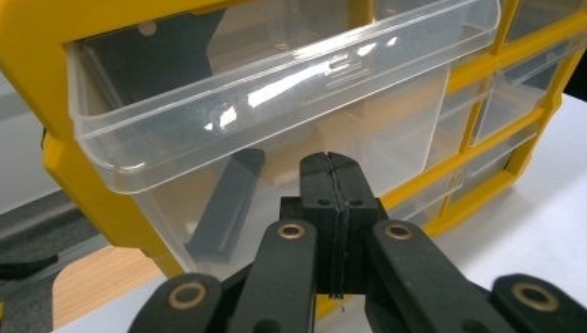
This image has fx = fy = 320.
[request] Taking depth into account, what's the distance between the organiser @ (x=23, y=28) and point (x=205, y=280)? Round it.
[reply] Somewhere around 8 cm.
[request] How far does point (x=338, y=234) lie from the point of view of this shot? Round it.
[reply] Around 8 cm.
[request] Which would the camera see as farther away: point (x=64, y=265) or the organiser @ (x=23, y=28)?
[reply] I'd go with point (x=64, y=265).
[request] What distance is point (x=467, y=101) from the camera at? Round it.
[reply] Maybe 23 cm.
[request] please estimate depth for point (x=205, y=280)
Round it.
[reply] Maybe 6 cm.
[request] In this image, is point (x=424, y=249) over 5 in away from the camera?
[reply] Nope
